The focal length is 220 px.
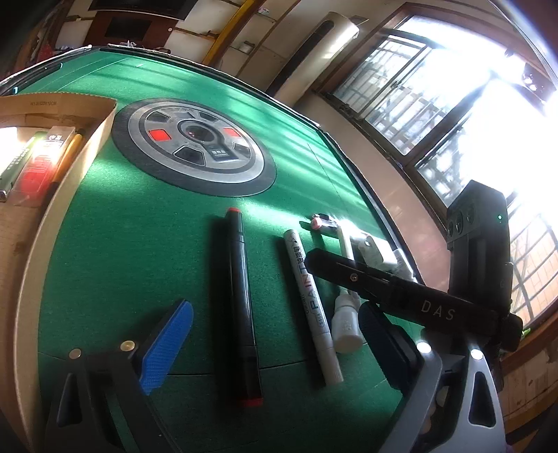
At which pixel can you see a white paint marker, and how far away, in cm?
(311,307), 16.2 cm

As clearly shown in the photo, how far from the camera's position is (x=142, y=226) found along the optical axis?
129 millimetres

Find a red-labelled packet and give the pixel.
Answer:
(38,167)

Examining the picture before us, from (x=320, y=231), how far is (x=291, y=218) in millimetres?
45

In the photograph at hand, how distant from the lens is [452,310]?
0.077 metres

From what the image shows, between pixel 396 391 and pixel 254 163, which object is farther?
pixel 254 163

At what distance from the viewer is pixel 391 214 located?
108.5cm

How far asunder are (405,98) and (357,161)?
0.715 metres

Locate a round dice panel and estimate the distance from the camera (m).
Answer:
(195, 146), 0.216 m

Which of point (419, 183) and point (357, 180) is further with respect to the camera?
point (419, 183)

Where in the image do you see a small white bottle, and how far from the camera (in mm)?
[345, 328], 153 mm

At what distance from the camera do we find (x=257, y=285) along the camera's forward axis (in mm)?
159

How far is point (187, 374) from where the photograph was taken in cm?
9.3

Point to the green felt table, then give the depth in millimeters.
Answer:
(139, 223), 129 millimeters

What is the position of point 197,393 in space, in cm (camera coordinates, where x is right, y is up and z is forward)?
(-4.2, -8.4, 8.9)

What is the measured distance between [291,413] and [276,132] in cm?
45.9

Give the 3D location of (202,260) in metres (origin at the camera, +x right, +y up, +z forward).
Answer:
(-0.051, -0.014, 0.145)

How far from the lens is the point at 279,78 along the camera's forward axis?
161.4cm

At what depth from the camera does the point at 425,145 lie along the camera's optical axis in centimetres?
101.3

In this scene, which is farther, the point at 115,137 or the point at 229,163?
the point at 229,163

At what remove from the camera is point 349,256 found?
22.4cm

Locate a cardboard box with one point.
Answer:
[73, 169]

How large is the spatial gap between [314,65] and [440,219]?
68.19 inches
